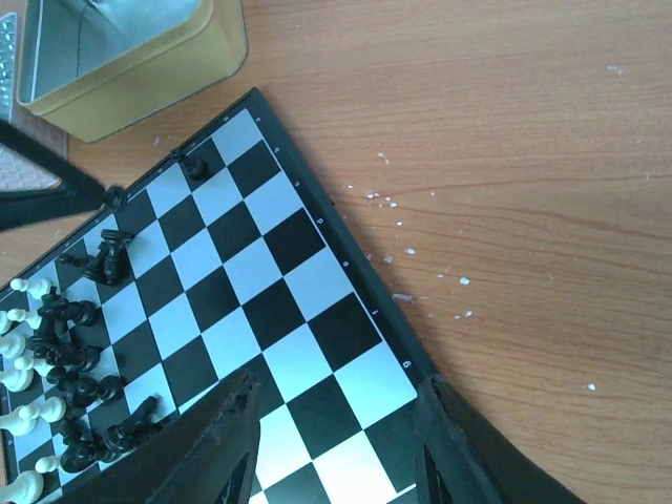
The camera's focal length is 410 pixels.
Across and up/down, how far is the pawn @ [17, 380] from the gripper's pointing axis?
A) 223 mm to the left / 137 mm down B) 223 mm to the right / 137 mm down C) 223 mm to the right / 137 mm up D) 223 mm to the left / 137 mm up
A
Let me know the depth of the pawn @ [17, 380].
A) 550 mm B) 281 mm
B
